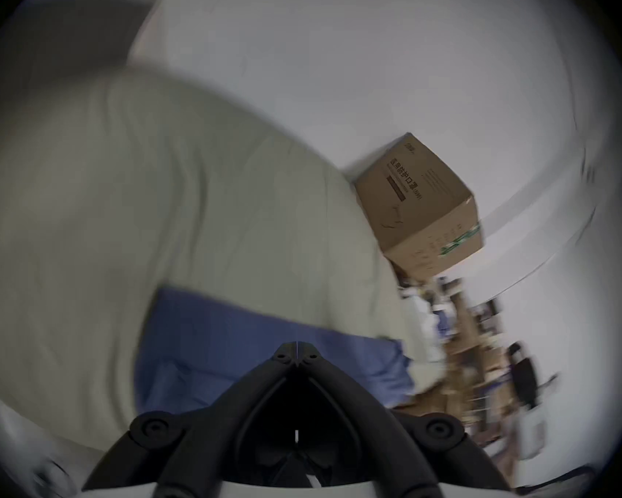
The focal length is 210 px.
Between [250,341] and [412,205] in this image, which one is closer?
[250,341]

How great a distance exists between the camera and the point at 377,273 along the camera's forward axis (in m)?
0.746

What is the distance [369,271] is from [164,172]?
638 millimetres

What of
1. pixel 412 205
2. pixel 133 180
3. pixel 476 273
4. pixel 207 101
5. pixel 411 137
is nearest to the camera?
pixel 133 180

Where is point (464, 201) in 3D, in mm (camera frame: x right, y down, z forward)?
(638, -197, 702)

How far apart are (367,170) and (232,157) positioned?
3.168 feet

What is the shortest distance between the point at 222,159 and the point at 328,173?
0.577 m

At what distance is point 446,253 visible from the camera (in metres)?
1.010

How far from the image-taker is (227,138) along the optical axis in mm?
451

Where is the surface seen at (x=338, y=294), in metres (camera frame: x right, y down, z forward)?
(0.064, 0.105, 0.473)

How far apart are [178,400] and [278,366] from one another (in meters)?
0.178

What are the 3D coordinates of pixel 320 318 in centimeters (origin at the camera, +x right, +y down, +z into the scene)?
(1.9, 13.5, 38.7)

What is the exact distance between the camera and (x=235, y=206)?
14.21 inches

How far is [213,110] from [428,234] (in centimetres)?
96.2

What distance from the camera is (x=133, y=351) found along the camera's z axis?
5.59 inches

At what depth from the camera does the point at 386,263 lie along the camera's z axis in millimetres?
878

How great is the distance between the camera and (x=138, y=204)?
0.217 meters

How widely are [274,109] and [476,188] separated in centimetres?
171.7

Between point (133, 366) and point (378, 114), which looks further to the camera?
point (378, 114)

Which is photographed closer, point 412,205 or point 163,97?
point 163,97

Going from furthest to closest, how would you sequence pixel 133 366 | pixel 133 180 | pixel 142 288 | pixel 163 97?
pixel 163 97, pixel 133 180, pixel 142 288, pixel 133 366

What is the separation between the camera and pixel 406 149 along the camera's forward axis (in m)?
1.023

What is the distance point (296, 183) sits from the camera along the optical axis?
1.940ft
